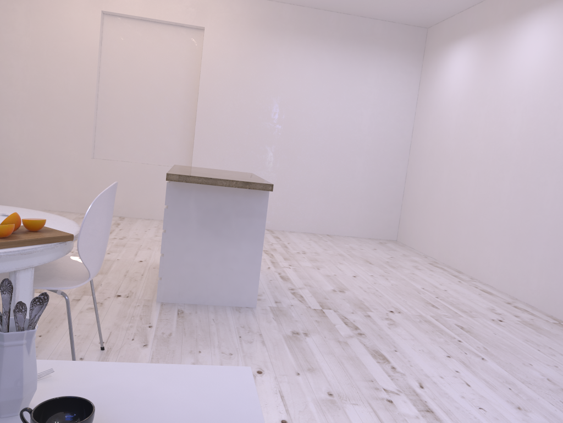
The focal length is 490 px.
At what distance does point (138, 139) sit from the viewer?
247 inches

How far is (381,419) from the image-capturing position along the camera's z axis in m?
2.02

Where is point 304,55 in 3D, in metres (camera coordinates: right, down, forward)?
(0.30, -2.03, 6.36)

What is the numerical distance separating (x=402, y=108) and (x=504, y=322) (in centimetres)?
381

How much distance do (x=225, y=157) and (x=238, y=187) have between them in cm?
344

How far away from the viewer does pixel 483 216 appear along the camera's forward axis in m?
4.96

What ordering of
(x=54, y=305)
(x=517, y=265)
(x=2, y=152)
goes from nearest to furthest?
(x=54, y=305), (x=517, y=265), (x=2, y=152)

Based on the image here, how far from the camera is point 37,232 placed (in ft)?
5.84

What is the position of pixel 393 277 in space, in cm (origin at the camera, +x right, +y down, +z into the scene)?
(106, 62, 464)

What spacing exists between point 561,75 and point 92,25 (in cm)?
507

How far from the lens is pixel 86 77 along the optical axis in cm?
594

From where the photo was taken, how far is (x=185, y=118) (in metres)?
6.34

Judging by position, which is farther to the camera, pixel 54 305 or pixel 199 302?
pixel 199 302

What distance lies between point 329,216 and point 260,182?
3.70 meters

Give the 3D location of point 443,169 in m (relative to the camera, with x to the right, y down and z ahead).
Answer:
(1.94, -0.50, 5.84)

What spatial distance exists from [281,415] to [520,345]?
1.94 m

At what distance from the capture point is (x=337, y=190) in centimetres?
668

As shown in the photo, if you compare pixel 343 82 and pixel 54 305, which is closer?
pixel 54 305

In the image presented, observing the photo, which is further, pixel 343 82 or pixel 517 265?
pixel 343 82

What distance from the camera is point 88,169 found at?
6.09 meters

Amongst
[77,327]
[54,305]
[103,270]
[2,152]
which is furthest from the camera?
[2,152]

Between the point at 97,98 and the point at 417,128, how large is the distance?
13.8 feet

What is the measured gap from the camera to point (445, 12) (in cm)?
588
